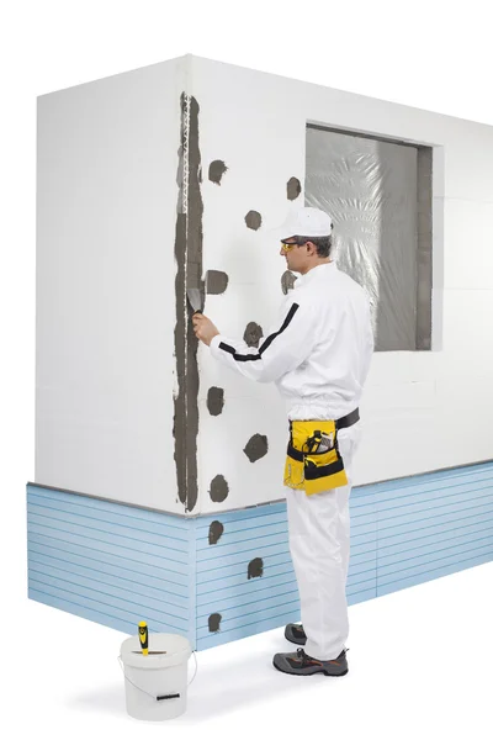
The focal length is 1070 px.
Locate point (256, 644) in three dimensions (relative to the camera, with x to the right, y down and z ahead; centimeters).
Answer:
(4, 110, 432)

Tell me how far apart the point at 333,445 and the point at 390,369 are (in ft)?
3.39

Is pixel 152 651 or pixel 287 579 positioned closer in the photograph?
pixel 152 651

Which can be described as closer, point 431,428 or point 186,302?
point 186,302

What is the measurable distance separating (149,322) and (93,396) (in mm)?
482

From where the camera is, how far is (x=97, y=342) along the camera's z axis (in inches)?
176

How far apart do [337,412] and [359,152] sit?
1.51 meters

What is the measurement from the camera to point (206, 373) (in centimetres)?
415

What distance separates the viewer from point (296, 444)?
158 inches

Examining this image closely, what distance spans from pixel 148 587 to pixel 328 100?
2181mm

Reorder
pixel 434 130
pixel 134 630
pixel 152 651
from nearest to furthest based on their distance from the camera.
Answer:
pixel 152 651
pixel 134 630
pixel 434 130

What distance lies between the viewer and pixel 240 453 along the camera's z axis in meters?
4.30

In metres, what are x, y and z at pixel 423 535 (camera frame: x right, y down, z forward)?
(0.85, 0.80, 5.19)

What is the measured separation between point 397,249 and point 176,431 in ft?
5.47

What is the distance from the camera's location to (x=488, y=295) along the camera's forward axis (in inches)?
218

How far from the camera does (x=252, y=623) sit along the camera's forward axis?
14.4 ft

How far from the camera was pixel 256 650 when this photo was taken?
425 cm

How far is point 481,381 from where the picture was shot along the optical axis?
18.1 ft

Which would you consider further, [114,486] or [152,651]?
[114,486]

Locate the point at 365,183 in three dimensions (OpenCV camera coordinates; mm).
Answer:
(557, -875, 5035)

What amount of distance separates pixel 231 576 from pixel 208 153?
166cm

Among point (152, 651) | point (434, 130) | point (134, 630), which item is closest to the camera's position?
point (152, 651)

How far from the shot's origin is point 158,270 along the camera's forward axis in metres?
4.18
